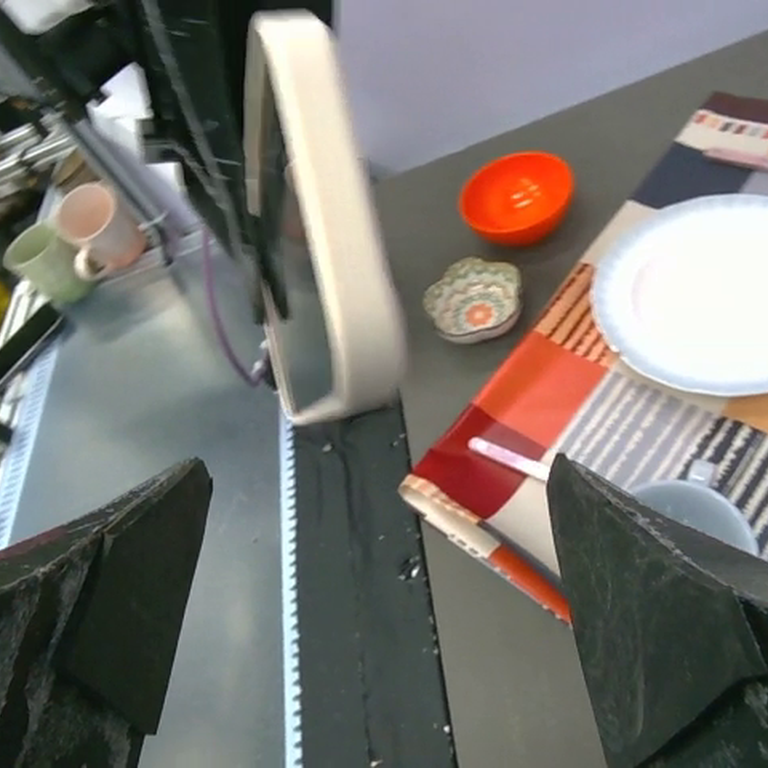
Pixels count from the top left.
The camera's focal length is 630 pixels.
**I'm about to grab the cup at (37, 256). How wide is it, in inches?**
2.9 in

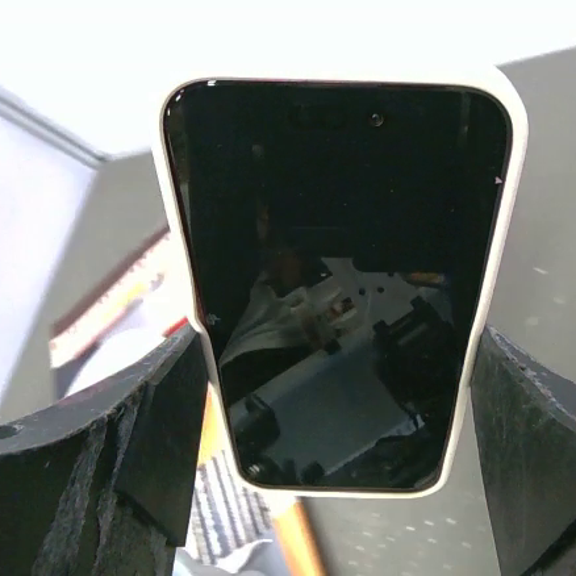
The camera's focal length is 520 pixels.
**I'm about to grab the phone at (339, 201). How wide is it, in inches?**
2.8 in

